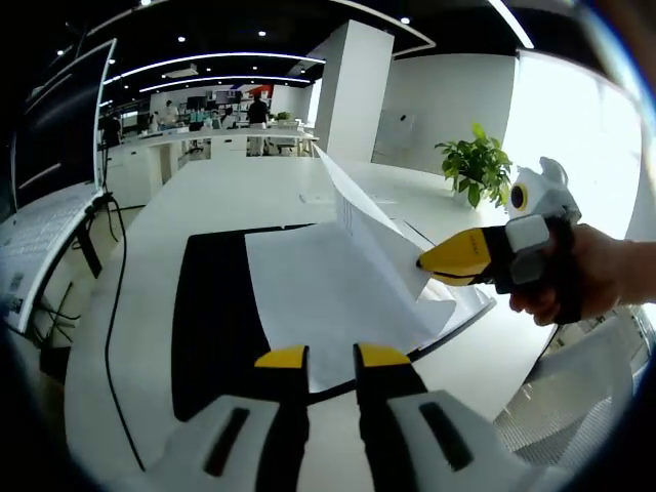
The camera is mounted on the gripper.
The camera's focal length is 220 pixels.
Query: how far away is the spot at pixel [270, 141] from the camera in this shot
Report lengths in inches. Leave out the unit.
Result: 153.3
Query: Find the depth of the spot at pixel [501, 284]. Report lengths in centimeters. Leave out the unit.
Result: 11.8
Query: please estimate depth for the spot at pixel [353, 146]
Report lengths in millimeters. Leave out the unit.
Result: 2856
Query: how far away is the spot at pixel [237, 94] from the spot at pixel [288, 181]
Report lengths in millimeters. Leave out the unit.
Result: 4815
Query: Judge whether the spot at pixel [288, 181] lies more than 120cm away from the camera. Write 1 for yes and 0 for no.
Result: 0
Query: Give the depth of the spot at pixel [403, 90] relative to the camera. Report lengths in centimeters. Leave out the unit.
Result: 273.3
